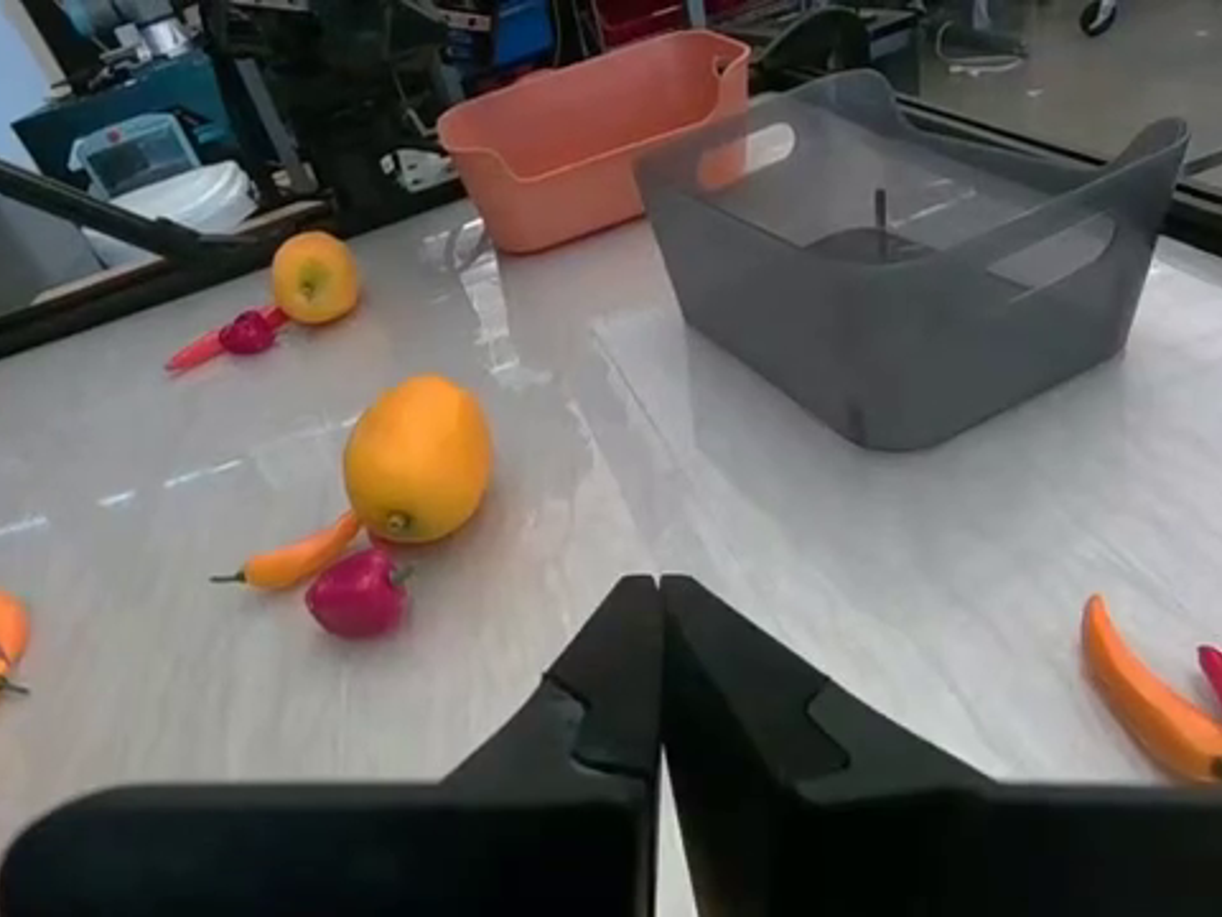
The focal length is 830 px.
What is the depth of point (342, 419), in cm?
44.1
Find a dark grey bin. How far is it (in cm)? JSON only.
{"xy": [912, 266], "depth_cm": 24.9}
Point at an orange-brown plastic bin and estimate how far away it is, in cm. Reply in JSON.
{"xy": [548, 138], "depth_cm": 62.9}
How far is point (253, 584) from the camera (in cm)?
33.2
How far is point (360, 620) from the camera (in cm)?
29.4
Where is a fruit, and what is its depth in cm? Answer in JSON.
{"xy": [418, 457], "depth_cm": 30.7}
